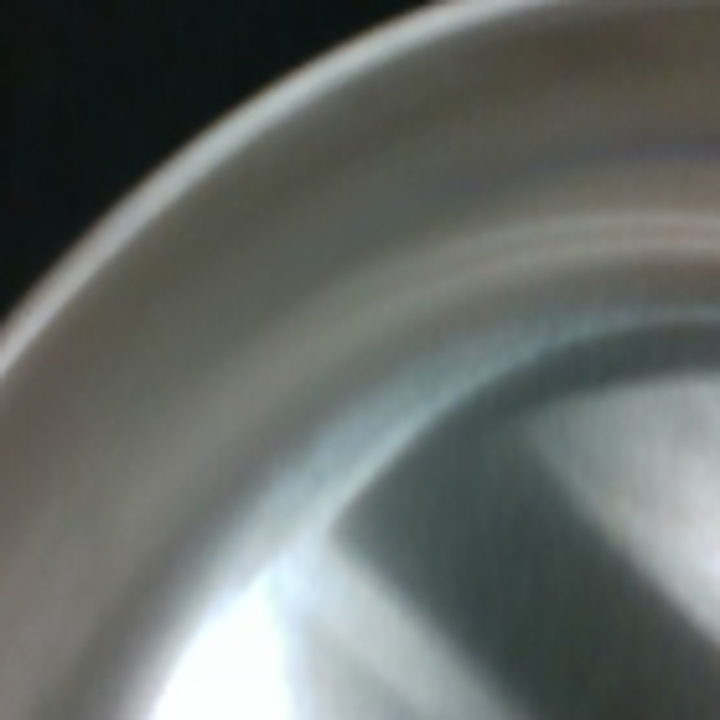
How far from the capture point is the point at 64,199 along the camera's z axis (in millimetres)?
109

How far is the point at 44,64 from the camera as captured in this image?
0.11 m

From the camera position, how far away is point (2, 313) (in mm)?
108

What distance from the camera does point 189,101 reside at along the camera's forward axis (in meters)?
0.11

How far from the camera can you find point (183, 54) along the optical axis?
109 mm

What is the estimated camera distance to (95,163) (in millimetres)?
109

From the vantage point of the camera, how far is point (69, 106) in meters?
0.11

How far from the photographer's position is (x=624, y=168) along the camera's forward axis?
0.10 m

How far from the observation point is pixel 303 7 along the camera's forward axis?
10.9 centimetres
